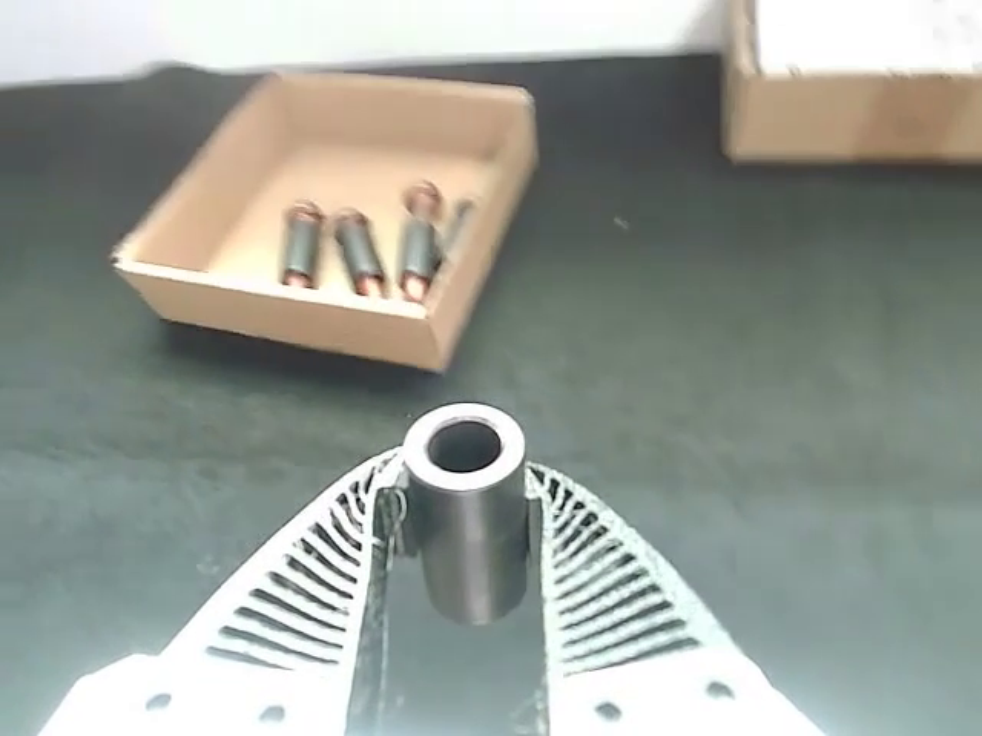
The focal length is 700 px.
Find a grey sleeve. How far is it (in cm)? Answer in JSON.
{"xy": [465, 552], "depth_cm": 11.9}
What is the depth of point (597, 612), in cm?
9.1
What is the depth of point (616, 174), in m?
0.380
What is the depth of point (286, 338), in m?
0.325
